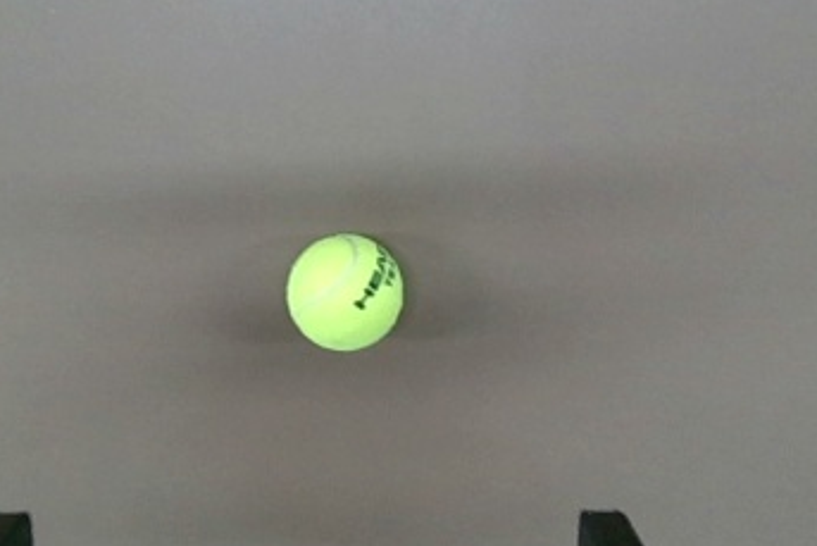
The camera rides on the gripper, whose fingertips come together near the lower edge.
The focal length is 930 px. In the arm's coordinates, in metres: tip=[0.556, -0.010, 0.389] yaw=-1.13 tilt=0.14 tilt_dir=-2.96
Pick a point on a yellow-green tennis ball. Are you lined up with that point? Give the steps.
Yellow-green tennis ball: at (344, 292)
Going straight down, the gripper lands at: (373, 139)
Error right in the picture ~ -0.014 m
Error up in the picture ~ -0.065 m
Picture right, in the arm's axes = (cos(yaw), sin(yaw)) = (cos(-1.13), sin(-1.13)) = (0.427, -0.904)
Picture up, in the arm's axes = (-sin(yaw), cos(yaw)) = (0.904, 0.427)
Move = error right * picture right + error up * picture up = -0.014 * (0.427, -0.904) + (-0.065) * (0.904, 0.427) = (-0.065, -0.015) m
Target = tip + move = (0.556, -0.010) + (-0.065, -0.015) = (0.491, -0.025) m
Length of the move = sqrt((-0.065)**2 + (-0.015)**2) = 0.067 m
Lined up (within 0.02 m)? 0.067 >= 0.02, so no
